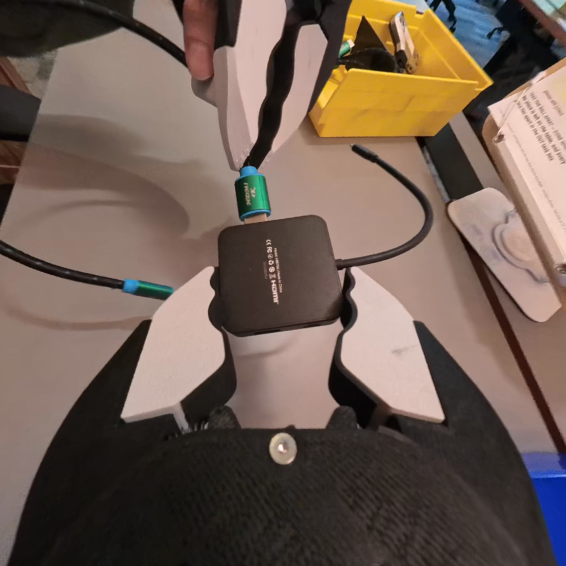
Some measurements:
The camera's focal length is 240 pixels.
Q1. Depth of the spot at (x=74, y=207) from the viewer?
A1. 25.2 cm.

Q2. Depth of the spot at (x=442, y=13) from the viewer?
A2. 286.2 cm.

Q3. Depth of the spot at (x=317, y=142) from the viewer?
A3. 38.5 cm.

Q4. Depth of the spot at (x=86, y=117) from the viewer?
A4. 29.7 cm.

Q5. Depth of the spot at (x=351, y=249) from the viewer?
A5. 32.2 cm.

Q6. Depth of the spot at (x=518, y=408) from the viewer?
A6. 29.3 cm.

